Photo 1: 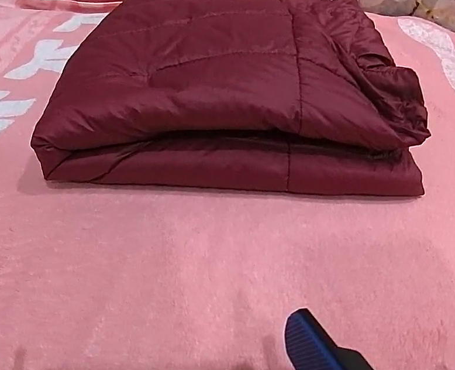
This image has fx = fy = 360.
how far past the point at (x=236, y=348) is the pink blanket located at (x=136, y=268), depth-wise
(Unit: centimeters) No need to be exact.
3
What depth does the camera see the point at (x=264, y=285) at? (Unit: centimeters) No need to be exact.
17
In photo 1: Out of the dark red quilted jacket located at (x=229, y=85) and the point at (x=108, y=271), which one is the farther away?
dark red quilted jacket located at (x=229, y=85)
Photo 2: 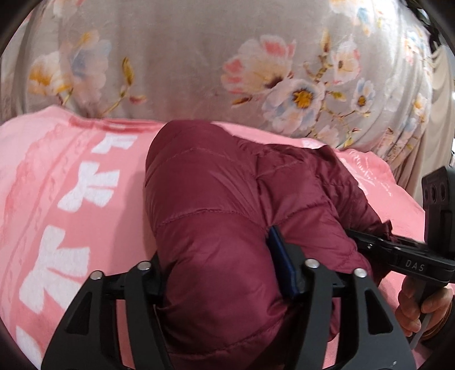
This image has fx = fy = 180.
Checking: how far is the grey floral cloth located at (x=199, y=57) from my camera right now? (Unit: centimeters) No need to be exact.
30
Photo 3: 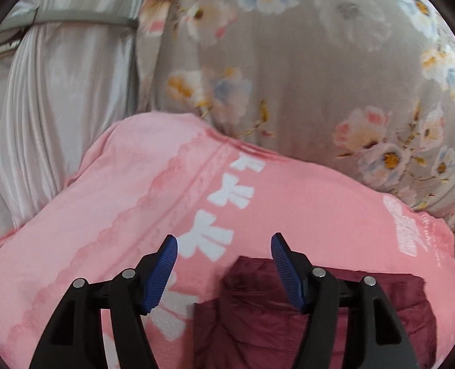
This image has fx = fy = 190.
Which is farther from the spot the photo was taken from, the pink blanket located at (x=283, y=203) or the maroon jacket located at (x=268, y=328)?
pink blanket
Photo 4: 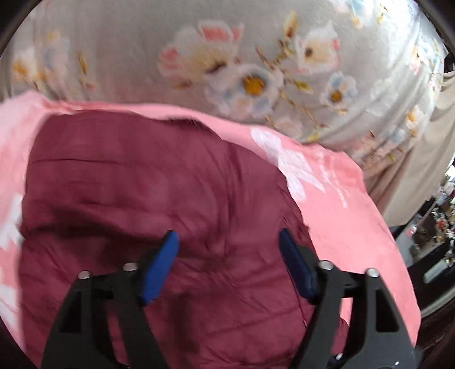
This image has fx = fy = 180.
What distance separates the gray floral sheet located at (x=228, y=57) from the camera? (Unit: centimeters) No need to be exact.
35
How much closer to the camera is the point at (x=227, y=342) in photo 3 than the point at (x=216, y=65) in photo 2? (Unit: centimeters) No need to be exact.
16
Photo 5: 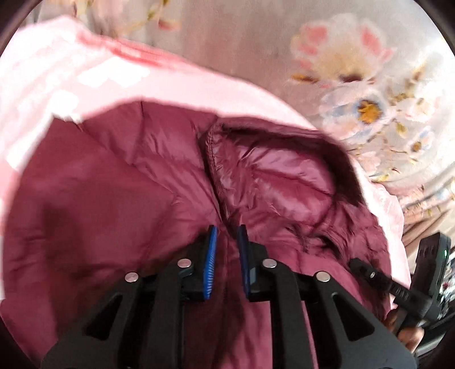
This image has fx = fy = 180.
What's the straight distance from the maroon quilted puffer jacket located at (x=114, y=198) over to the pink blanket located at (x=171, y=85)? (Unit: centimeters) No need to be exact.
20
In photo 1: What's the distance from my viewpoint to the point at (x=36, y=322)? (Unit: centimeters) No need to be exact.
14
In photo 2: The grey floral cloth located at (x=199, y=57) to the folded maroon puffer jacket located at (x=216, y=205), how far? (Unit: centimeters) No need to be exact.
36
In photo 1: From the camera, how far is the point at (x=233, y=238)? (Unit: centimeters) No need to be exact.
19
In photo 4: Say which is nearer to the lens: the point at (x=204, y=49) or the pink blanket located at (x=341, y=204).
point at (x=204, y=49)
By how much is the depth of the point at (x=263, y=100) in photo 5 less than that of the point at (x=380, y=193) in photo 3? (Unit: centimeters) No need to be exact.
26
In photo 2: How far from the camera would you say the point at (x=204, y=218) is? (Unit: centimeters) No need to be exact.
9
